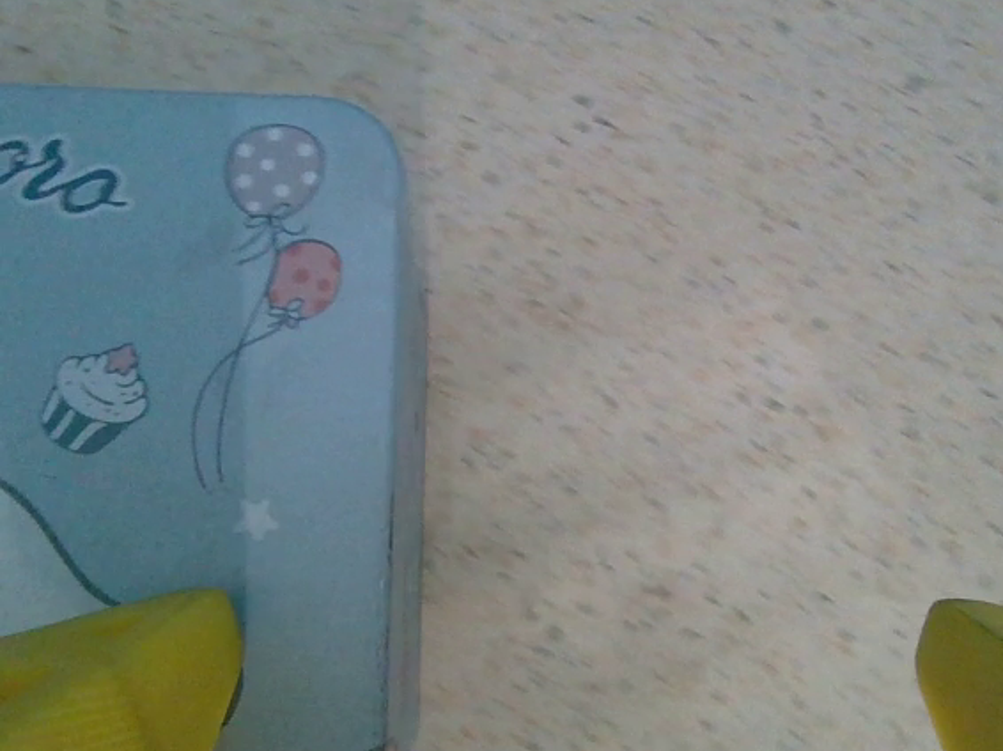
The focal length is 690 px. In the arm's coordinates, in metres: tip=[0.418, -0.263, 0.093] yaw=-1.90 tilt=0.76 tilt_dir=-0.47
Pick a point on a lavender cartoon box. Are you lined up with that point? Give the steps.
Lavender cartoon box: at (215, 326)
Where the gripper would land, going straight down: (535, 606)
Gap right in the picture ≈ -0.053 m
Gap up in the picture ≈ 0.042 m
Picture right, in the arm's axes = (cos(yaw), sin(yaw)) = (cos(-1.90), sin(-1.90)) = (-0.323, -0.946)
Picture up, in the arm's axes = (-sin(yaw), cos(yaw)) = (0.946, -0.323)
Move = gap right · picture right + gap up · picture up = -0.053 · (-0.323, -0.946) + 0.042 · (0.946, -0.323) = (0.057, 0.037) m
New position = tip + move = (0.418, -0.263) + (0.057, 0.037) = (0.475, -0.226) m
Length of the move = √(0.057² + 0.037²) = 0.068 m
Lined up (within 0.02 m)? 0.068 ≥ 0.02, so no
